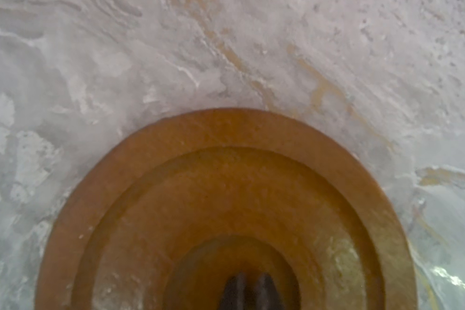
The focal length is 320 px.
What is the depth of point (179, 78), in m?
0.103
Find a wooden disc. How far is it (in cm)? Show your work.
Position in the image: (227, 191)
Edge pixels: (45, 252), (409, 252)
Size in the image = 409 - 45 = 364 px
Physical size ≈ 10.4 cm
Depth = focal length * physical size / size in the image = 320 * 10.4 / 364 = 9.1 cm
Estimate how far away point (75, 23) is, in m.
0.101
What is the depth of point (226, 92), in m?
0.103
